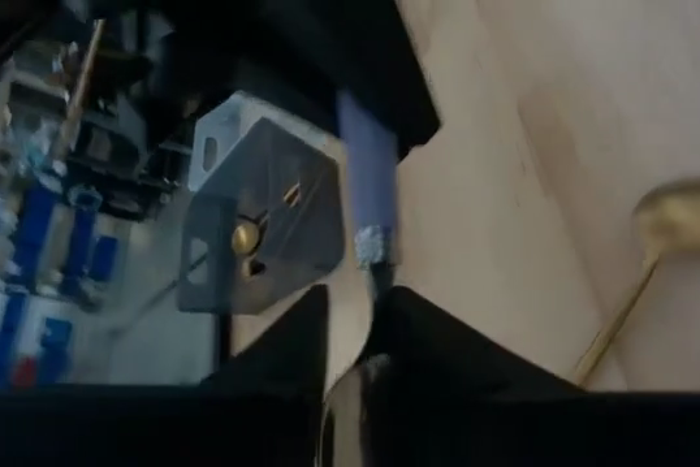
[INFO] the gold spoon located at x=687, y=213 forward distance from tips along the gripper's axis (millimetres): 76
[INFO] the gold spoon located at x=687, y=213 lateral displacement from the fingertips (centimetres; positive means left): -14.4
